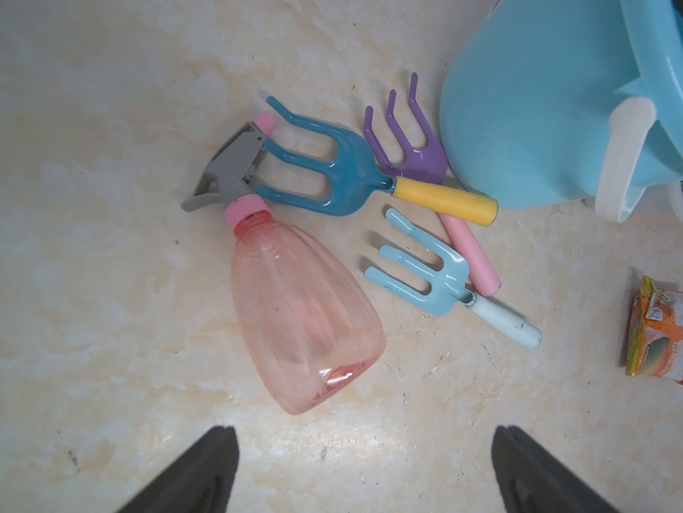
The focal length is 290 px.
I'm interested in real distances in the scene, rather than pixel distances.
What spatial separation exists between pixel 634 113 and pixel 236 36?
0.265m

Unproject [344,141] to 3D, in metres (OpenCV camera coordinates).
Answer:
(0.003, -0.091, 0.249)

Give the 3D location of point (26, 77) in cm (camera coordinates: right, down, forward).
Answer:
(-19.7, -10.5, 19.5)

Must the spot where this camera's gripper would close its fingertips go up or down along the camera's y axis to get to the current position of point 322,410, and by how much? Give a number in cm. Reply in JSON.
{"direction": "down", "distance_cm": 6.9}

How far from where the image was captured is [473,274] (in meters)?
0.284

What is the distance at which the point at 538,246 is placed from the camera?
1.104ft

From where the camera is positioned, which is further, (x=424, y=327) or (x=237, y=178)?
(x=424, y=327)

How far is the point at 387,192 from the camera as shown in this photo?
25.3 cm

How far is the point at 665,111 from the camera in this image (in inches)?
5.06

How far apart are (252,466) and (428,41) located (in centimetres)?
40.1

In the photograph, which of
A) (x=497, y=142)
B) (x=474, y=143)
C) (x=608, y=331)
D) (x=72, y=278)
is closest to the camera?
(x=72, y=278)

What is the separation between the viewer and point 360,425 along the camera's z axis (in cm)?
25.2

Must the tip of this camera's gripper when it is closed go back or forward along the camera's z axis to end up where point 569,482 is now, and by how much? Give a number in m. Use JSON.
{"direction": "back", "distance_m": 0.031}

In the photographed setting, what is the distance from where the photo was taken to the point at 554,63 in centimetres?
16.8

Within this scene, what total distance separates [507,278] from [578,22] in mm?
226

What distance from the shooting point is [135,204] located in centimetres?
20.9

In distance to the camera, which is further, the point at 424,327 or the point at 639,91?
the point at 424,327

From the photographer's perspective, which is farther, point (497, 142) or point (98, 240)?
point (497, 142)

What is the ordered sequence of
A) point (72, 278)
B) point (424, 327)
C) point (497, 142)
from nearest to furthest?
point (72, 278), point (497, 142), point (424, 327)

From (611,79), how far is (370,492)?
32.6cm

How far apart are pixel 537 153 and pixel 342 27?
0.652ft

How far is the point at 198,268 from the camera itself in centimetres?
21.9

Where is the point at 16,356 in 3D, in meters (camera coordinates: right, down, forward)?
(-0.200, 0.057, 0.184)

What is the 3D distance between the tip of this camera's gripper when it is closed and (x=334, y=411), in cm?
16.9

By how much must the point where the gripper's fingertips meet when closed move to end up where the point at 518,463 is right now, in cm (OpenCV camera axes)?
(4.3, -0.2, -2.0)

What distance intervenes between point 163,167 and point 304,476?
252mm

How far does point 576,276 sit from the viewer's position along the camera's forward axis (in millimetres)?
356
